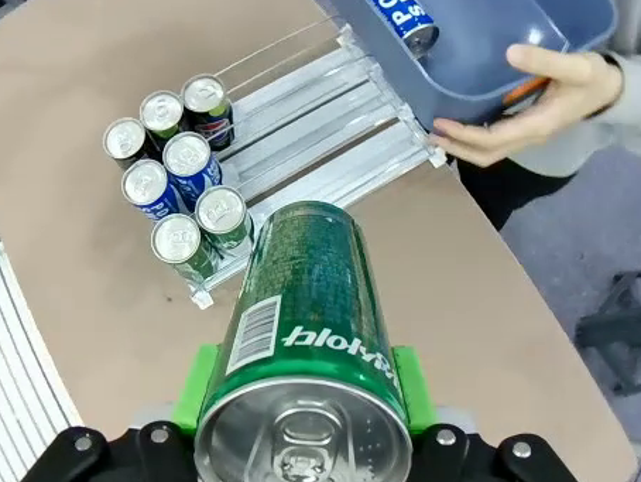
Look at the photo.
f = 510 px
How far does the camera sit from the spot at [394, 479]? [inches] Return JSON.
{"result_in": 4.2}

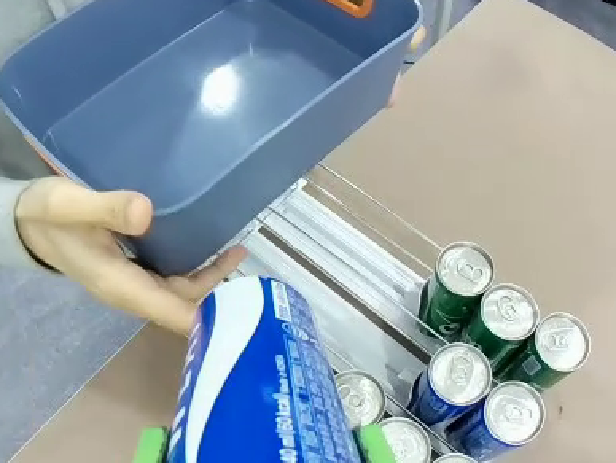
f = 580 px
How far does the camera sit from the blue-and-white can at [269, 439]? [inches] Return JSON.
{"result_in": 4.3}

